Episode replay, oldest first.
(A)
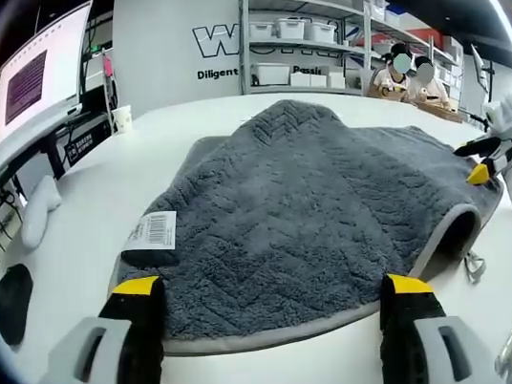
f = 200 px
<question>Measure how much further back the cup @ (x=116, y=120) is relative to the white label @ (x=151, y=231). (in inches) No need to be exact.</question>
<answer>Roughly 15 inches.</answer>
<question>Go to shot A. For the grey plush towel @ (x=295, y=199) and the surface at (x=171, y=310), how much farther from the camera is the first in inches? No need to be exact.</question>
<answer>Approximately 3 inches.</answer>
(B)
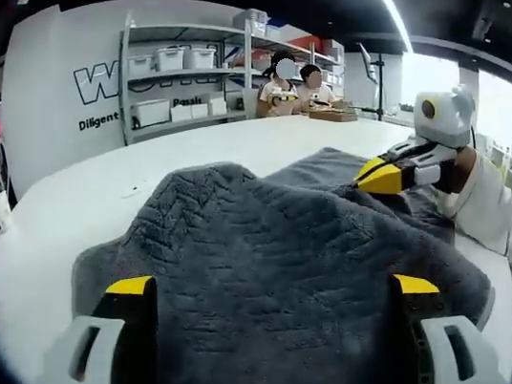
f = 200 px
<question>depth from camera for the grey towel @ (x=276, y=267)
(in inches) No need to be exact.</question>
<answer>It's about 6 inches away.</answer>
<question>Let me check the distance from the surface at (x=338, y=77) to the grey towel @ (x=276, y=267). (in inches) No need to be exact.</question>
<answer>Around 195 inches.</answer>
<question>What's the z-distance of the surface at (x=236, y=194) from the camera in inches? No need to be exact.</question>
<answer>Roughly 10 inches.</answer>
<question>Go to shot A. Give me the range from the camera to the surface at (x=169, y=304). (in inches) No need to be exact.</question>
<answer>Around 4 inches.</answer>
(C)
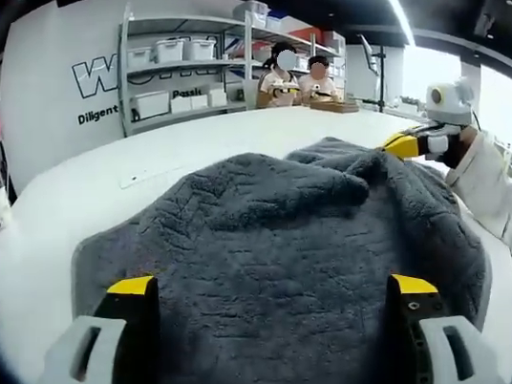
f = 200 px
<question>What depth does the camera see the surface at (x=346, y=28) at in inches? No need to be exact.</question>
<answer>I'd say 137 inches.</answer>
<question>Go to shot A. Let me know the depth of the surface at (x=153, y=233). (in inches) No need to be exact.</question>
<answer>Close to 5 inches.</answer>
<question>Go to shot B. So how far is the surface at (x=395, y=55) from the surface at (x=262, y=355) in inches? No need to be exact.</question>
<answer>It's about 251 inches.</answer>
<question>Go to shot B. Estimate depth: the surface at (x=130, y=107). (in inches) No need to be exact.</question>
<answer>74 inches from the camera.</answer>
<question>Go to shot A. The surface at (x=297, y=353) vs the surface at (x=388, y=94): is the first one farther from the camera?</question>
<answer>Nope</answer>
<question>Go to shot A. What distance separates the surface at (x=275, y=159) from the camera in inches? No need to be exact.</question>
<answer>10 inches.</answer>
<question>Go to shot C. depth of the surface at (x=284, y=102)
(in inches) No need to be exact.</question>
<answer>Roughly 57 inches.</answer>
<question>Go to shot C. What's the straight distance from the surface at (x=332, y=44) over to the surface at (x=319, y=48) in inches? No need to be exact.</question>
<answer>About 44 inches, straight-line.</answer>
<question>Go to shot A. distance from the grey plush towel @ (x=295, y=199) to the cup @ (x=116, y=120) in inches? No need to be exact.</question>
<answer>Around 26 inches.</answer>
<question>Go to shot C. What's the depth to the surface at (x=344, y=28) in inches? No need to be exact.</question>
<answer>Estimated at 137 inches.</answer>
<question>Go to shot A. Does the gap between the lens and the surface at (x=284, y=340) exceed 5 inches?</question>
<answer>Nope</answer>
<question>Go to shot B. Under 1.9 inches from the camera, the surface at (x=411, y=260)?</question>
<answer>Nope</answer>
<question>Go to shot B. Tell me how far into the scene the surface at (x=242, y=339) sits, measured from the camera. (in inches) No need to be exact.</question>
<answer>Its depth is about 4 inches.</answer>
